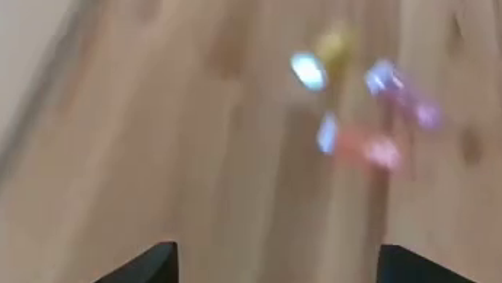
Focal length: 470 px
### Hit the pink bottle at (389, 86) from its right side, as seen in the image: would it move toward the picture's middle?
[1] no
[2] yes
[2]

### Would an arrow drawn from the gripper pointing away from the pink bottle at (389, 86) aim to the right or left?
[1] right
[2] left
[2]

